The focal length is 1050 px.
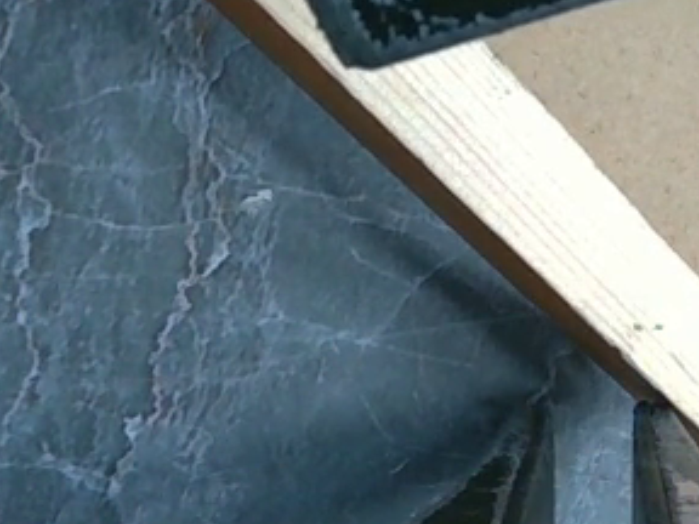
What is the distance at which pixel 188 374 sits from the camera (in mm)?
132

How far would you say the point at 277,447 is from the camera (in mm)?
138

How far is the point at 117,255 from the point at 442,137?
0.04 m

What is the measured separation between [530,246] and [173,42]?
0.151ft

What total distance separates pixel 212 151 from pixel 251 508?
0.04m

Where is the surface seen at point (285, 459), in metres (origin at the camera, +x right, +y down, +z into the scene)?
(-0.008, 0.025, 0.139)

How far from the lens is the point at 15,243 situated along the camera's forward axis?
124 mm

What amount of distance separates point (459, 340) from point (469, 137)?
33mm

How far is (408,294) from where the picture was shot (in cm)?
13.9

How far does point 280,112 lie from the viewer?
13.0cm

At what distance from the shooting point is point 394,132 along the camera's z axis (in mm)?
119

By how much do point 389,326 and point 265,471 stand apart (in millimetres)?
24

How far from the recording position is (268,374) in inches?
5.34

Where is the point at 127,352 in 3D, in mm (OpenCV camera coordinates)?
(-25, 11, 130)

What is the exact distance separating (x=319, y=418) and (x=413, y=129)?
4.2cm

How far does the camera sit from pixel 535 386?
0.15m

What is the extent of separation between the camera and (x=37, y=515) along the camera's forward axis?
0.429 feet

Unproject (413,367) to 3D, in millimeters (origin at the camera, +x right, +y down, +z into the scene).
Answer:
(9, 14, 142)
